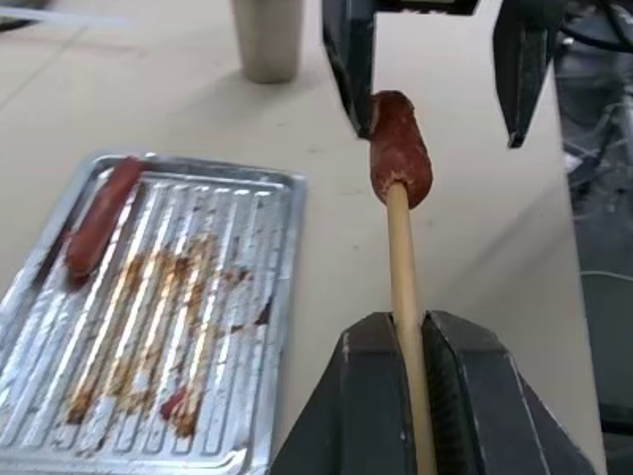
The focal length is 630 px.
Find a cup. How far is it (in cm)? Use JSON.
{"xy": [268, 13], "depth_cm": 45.1}
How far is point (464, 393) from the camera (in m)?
0.071
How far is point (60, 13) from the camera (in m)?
0.543
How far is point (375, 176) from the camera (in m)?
0.151
